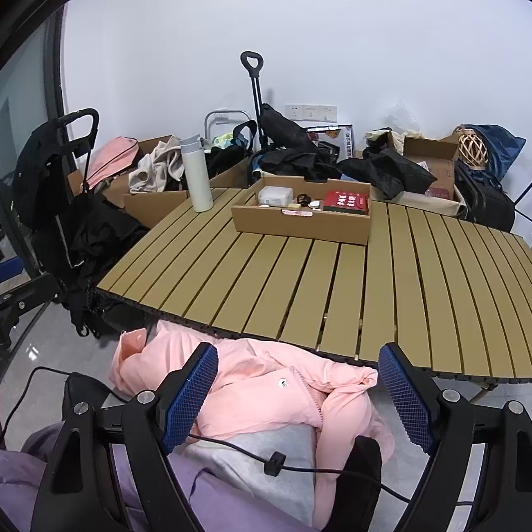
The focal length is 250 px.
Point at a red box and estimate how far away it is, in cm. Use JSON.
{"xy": [347, 202], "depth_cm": 61.6}
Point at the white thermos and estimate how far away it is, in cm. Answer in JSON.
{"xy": [196, 174], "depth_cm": 60.5}
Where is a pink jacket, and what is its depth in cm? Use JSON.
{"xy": [261, 385], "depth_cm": 27.5}
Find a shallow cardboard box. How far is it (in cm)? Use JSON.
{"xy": [303, 226], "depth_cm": 53.7}
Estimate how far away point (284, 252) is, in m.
0.521
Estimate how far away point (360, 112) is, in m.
0.976
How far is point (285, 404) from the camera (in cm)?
26.5
